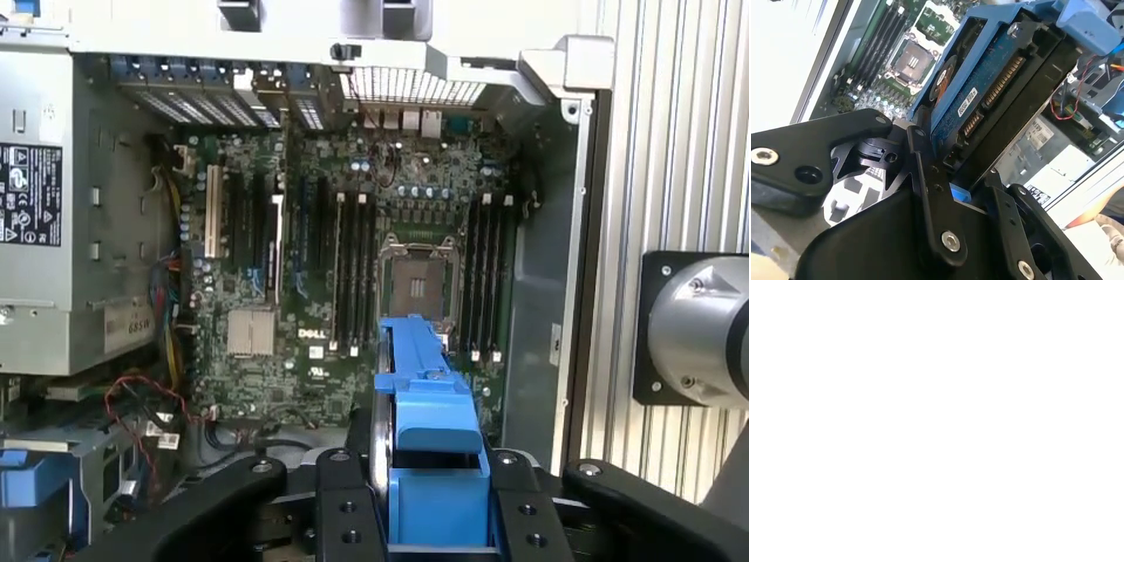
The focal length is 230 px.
Q: How much distance lies between the disk at (984, 87) and point (1104, 190), point to point?
A: About 0.393 m
Q: Quick check: how far is point (829, 171) from point (1097, 182)?
A: About 0.424 m
Q: distance point (860, 28) and point (856, 101)
A: About 0.141 m
Q: Compute the depth of the disk at (984, 87) in camera coordinates.
A: About 0.104 m
